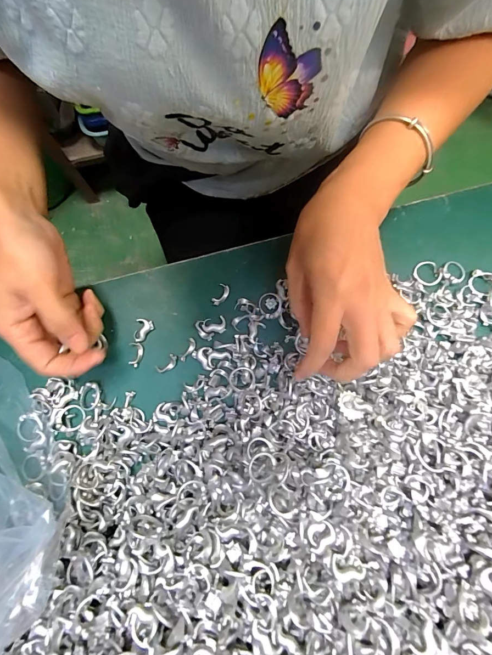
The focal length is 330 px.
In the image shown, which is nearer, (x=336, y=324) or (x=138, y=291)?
(x=336, y=324)

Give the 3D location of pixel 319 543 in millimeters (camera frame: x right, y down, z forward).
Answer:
(45, 133, 226)

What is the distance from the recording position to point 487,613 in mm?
208

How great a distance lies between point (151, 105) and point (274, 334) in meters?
0.194

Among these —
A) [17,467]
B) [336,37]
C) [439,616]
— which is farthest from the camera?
[17,467]

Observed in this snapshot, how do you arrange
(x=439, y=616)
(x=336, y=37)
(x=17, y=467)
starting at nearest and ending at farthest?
(x=336, y=37), (x=439, y=616), (x=17, y=467)

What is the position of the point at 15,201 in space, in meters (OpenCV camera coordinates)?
(-0.161, -0.089, 0.210)

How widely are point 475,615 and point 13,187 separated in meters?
0.390

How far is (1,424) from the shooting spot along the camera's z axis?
25.6 cm

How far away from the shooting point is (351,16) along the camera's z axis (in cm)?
16.1

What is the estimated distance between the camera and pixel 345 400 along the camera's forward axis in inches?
10.21

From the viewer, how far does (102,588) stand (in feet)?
0.687

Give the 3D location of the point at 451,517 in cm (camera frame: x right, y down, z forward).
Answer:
(12.7, 11.6, 23.2)

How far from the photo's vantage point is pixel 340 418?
0.846 feet

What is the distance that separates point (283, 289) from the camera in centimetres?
28.8

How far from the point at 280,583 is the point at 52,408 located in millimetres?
201

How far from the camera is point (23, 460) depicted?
0.259 metres

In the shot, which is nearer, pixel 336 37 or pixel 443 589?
pixel 336 37

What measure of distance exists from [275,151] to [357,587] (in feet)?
1.012

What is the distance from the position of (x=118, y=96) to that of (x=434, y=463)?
1.038 ft

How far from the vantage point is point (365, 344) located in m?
0.214

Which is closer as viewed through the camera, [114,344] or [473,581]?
[473,581]

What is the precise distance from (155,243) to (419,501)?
981mm
